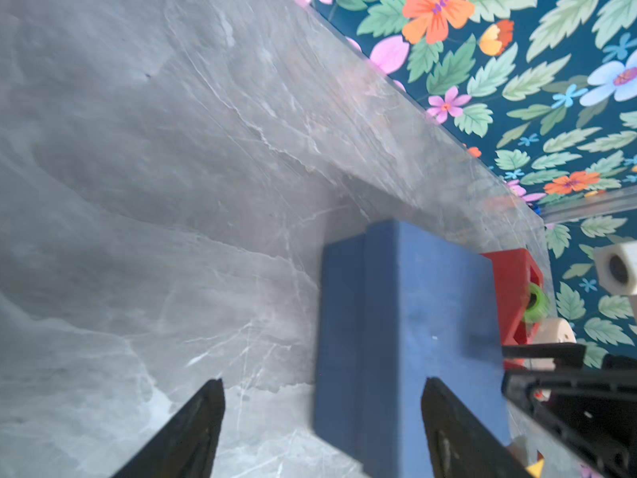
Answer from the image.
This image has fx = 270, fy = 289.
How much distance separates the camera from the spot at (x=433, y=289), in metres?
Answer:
0.181 meters
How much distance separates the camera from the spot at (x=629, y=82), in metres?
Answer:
0.337 meters
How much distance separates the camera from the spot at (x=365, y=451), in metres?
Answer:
0.153 meters
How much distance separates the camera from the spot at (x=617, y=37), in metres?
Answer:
0.291 meters
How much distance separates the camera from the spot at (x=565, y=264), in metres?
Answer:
0.614 meters
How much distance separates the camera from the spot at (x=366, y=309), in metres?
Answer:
0.177 meters
